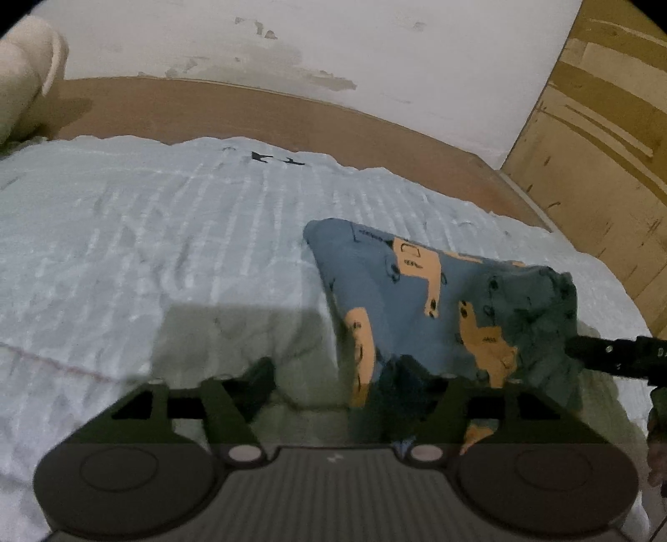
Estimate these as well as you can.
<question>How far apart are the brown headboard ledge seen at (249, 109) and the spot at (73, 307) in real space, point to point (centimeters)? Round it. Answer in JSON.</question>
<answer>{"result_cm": 71}</answer>
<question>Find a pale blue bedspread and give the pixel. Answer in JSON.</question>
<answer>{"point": [166, 233]}</answer>
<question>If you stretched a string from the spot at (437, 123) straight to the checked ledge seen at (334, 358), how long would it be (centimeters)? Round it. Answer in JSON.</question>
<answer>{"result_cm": null}</answer>
